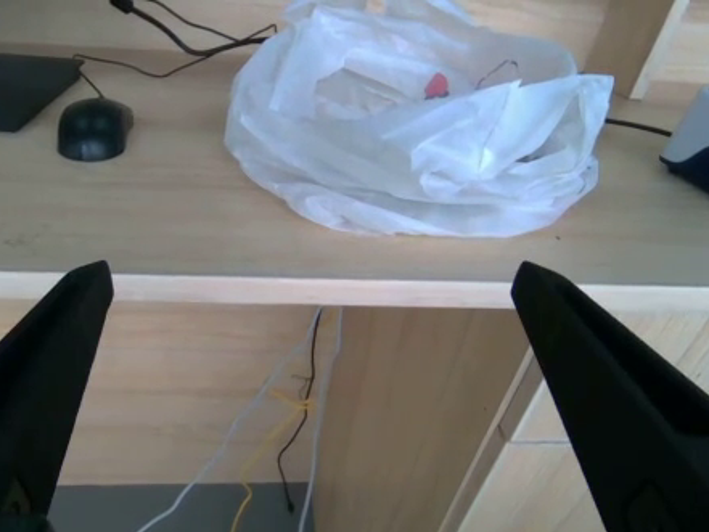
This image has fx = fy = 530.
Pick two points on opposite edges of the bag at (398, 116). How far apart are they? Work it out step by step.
Real span ≈ 25.8 cm
Edges: (228, 111), (604, 123)
Apparent span = √((604 − 228)² + (123 − 111)²) = 376 px
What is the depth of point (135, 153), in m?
0.422
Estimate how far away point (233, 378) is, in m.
1.027
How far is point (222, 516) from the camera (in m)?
1.170
